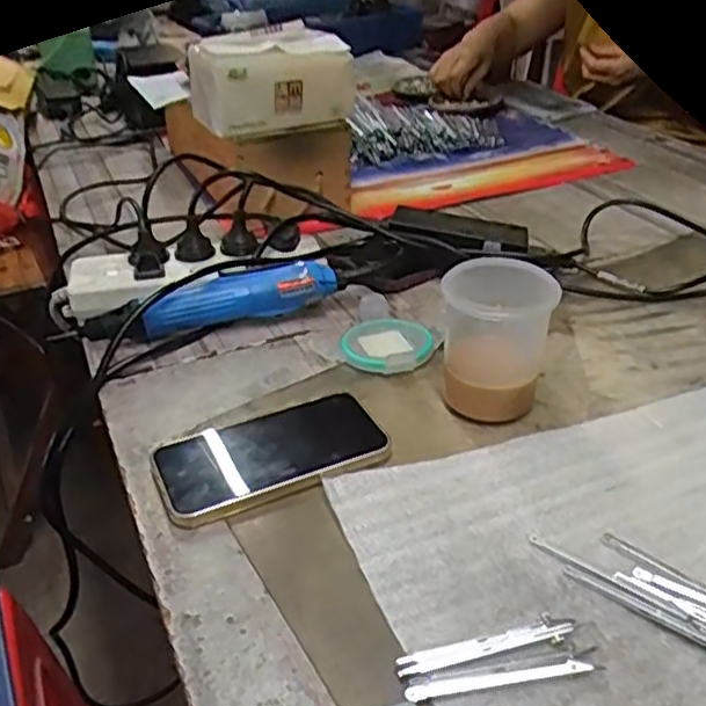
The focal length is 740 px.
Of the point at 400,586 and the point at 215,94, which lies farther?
the point at 215,94

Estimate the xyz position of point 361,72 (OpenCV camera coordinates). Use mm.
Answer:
(13, -451, 1185)

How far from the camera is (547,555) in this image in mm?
414

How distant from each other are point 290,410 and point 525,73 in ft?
2.955

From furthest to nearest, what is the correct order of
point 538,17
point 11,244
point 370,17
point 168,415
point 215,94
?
point 370,17, point 538,17, point 11,244, point 215,94, point 168,415

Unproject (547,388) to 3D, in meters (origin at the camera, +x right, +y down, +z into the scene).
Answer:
(0.144, 0.027, 0.546)

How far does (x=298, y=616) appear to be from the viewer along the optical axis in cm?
38.4

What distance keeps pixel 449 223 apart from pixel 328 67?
7.59 inches

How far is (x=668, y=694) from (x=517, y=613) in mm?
77

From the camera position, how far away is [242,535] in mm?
434

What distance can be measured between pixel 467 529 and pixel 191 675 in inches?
6.69

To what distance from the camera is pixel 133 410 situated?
0.525 meters

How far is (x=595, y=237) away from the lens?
2.377ft

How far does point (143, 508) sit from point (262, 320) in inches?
8.08

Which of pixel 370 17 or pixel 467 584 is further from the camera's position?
pixel 370 17

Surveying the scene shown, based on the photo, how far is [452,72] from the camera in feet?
3.333

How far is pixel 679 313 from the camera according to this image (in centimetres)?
61.2

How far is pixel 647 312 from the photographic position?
61.5cm

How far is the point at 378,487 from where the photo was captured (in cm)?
45.0

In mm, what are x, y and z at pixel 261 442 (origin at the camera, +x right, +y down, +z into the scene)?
(-59, 58, 478)

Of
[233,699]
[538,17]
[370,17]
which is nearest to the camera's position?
[233,699]

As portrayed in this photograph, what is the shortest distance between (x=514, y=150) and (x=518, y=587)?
0.659 meters

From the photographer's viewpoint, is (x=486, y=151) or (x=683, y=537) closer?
(x=683, y=537)
